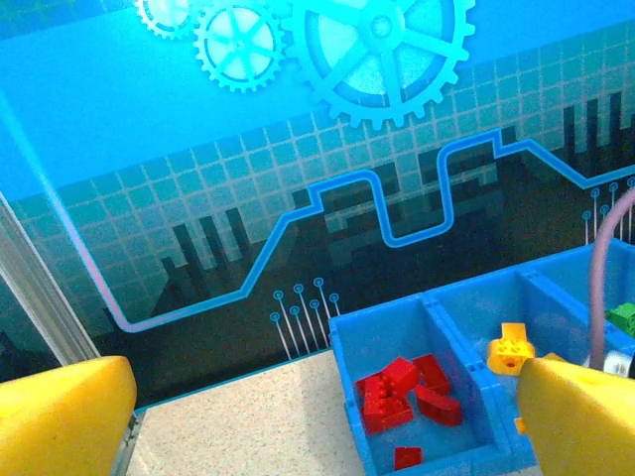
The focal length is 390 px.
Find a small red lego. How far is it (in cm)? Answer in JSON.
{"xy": [407, 456], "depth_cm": 44.6}
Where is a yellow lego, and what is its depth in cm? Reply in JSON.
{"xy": [508, 352], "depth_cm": 52.8}
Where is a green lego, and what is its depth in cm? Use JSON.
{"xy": [622, 316], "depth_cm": 50.1}
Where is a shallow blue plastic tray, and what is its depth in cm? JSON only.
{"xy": [450, 321], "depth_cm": 51.2}
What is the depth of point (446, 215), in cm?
67.4
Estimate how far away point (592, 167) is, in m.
0.688
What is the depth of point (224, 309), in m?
0.666
